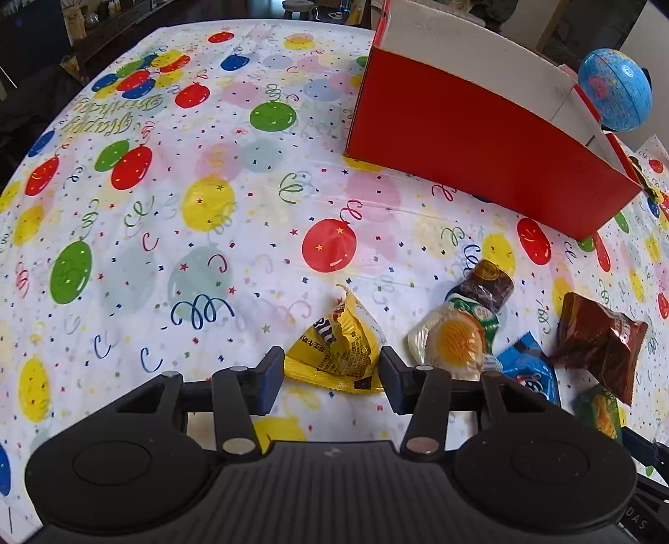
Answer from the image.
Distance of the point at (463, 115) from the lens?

I'd estimate 18.9 cm.

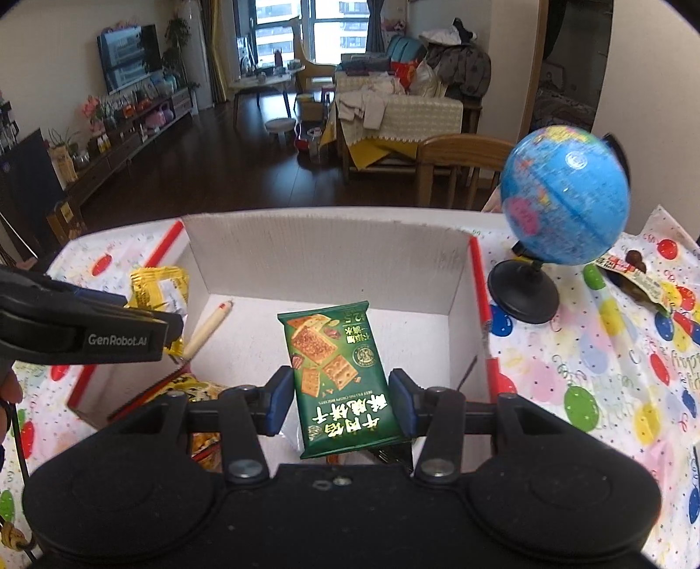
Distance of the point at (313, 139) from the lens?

I'd estimate 210.2 cm.

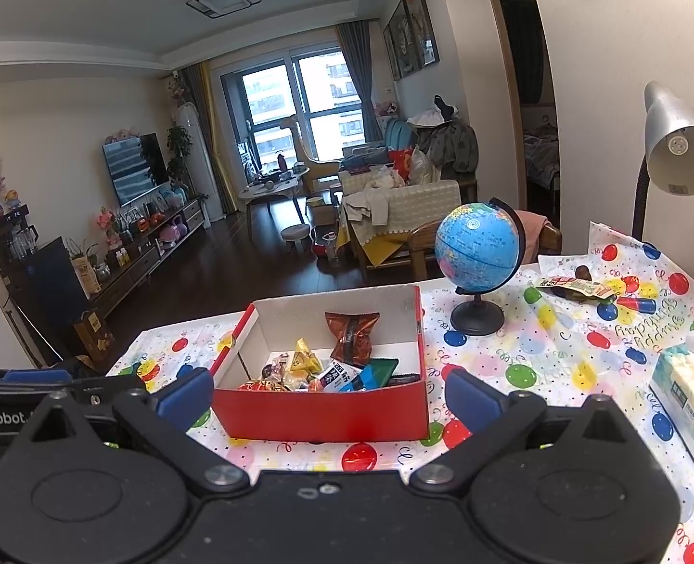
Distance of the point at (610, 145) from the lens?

I'd estimate 77.4 cm.

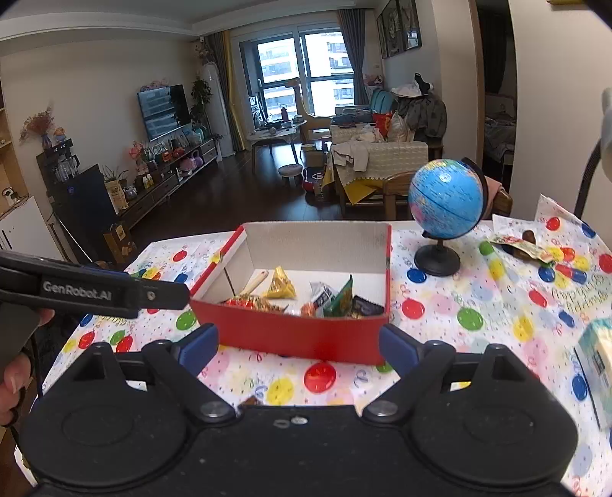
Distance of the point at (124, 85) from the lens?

I'd estimate 250.2 cm.

